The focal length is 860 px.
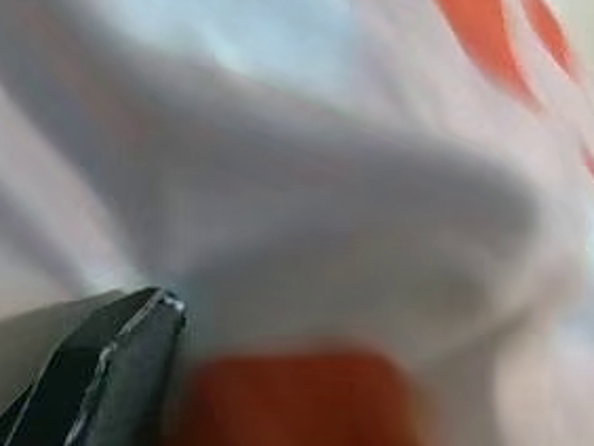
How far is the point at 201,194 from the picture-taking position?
0.116 m

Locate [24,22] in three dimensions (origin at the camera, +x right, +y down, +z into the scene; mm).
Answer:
(-35, -26, 111)

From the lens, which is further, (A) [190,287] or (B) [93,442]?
(A) [190,287]

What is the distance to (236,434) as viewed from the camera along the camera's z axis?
0.323 ft

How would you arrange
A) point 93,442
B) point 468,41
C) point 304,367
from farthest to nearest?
point 468,41 > point 304,367 > point 93,442

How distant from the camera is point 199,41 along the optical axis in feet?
0.417

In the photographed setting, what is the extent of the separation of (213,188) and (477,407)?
0.048 m

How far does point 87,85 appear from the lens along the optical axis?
112mm

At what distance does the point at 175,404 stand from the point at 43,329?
0.017 metres

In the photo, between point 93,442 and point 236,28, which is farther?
point 236,28

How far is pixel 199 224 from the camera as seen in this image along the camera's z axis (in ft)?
0.378

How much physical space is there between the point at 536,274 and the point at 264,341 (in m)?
0.043

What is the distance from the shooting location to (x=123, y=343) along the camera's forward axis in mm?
86

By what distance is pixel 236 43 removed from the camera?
0.129m

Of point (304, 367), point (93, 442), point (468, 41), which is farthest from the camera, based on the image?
point (468, 41)

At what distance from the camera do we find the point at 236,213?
0.116 meters

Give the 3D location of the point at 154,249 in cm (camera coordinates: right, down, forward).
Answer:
(-1.8, 0.3, 11.4)

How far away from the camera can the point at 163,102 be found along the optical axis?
0.117m

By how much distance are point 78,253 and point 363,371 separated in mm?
38

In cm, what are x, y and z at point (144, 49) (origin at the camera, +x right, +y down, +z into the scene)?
(-2.1, -2.4, 12.0)

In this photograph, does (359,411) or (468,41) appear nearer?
(359,411)

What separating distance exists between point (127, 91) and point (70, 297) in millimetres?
29

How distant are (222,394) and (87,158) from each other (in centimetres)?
3.4
